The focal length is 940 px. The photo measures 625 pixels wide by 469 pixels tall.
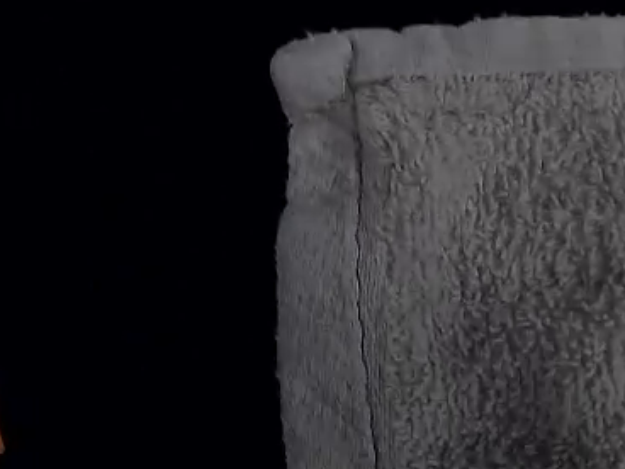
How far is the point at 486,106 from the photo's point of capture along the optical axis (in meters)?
0.143

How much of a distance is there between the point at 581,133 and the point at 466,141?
0.063 feet

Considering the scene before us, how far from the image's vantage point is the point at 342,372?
0.133 meters

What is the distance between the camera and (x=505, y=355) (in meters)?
0.133

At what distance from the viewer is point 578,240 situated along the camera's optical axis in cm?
13.7

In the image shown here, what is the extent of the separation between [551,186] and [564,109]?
0.52 inches

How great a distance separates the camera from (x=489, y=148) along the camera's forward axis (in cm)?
14.1

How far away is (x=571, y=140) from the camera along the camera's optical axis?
14.2 centimetres

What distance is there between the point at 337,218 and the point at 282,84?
0.077 ft

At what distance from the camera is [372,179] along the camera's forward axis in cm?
14.0

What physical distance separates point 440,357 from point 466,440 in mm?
13

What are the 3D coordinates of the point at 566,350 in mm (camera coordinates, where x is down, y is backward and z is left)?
(17, -132, -37)

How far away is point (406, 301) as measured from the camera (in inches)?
5.30

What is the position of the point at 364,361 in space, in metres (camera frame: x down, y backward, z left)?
(0.018, -0.133, -0.007)

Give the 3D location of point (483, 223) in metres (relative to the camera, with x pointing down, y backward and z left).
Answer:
(-0.002, -0.138, -0.025)

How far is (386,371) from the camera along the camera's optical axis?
132 millimetres
